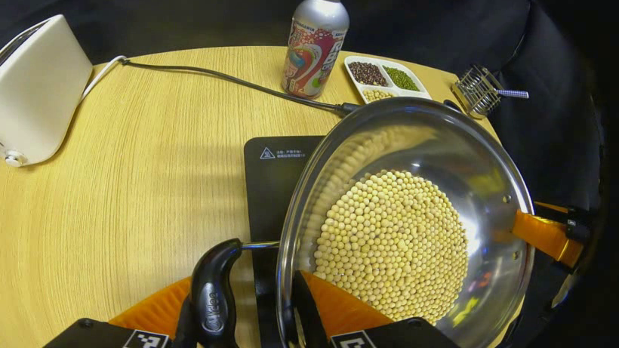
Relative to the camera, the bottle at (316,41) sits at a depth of 8.4 inches.
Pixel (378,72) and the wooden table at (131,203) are 15.9 inches apart.
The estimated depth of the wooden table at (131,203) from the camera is 7.7 inches.
